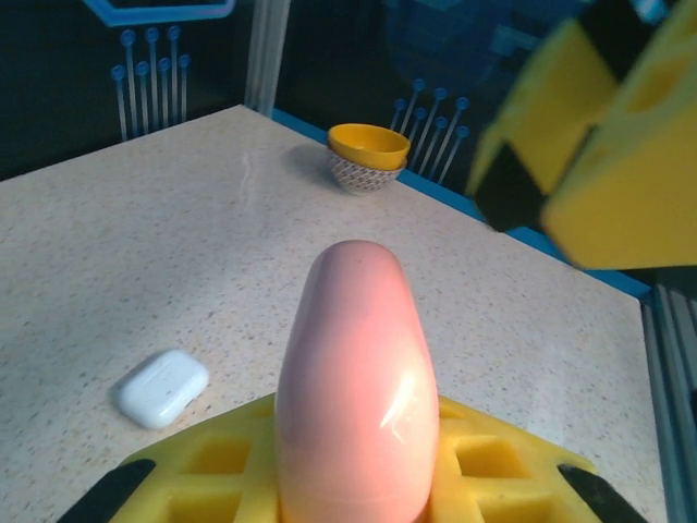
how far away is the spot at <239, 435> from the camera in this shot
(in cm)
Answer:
6.9 centimeters or so.
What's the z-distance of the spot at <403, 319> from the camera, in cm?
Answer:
Roughly 6.6 centimeters from the viewpoint.
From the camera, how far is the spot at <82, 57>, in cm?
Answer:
I'd estimate 46.9 centimeters.
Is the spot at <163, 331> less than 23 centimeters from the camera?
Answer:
Nope.
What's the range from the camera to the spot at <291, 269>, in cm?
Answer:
Somewhere near 45.8 centimeters.
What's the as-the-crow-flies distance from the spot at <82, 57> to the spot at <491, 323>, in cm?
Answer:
54.7 centimeters or so.
